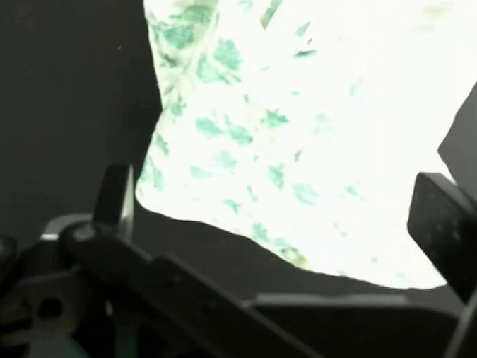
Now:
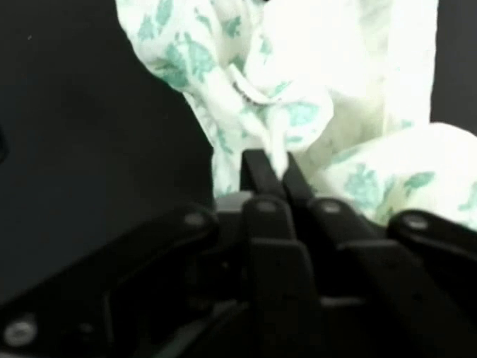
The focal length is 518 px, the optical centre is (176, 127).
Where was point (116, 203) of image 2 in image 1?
out of view
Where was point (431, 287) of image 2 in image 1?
on the gripper
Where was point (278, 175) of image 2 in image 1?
moved
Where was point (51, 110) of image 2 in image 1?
out of view
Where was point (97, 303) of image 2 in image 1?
on the gripper
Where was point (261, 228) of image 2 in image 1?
on the gripper
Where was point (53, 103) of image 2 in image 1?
out of view
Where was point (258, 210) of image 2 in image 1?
on the gripper
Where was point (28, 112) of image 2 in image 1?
out of view
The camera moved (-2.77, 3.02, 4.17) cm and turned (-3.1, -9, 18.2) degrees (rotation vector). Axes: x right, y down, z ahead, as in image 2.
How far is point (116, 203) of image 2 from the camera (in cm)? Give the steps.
Same point in image 1: out of view, so can't triangulate
Estimated depth ≈ 32.8 cm
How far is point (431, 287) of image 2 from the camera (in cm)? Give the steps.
Same point in image 1: it moves with the camera, so can't triangulate
Estimated depth ≈ 9.1 cm
